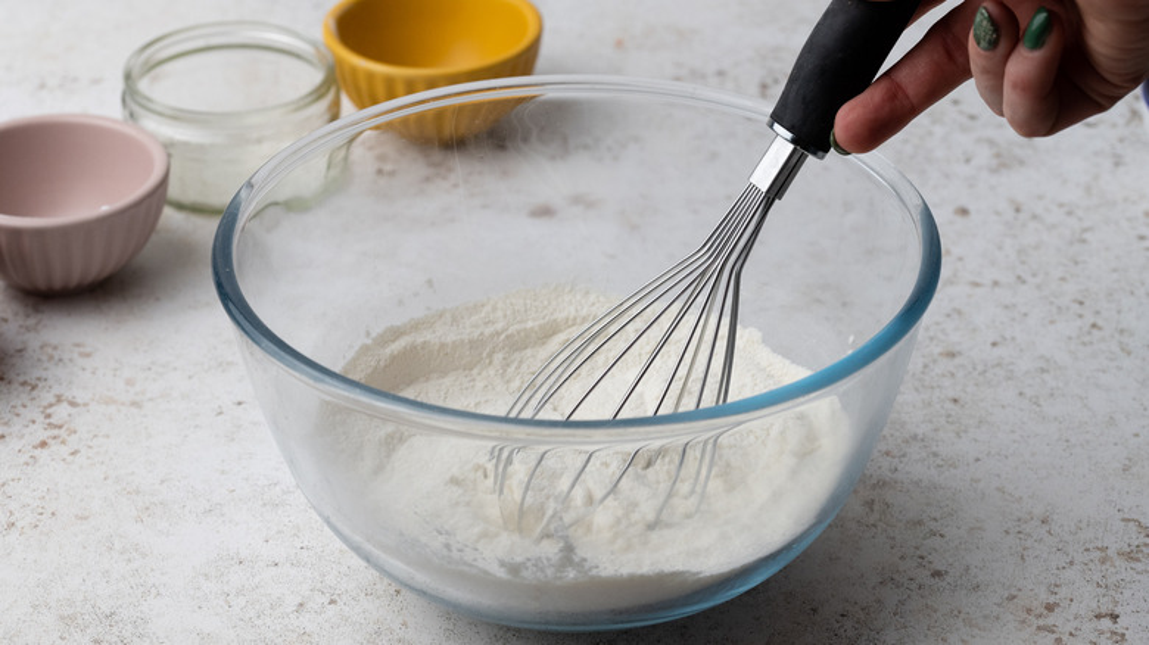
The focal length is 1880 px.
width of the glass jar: 100 mm.
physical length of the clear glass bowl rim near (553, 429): 210 mm.
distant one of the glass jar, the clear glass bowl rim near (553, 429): The glass jar.
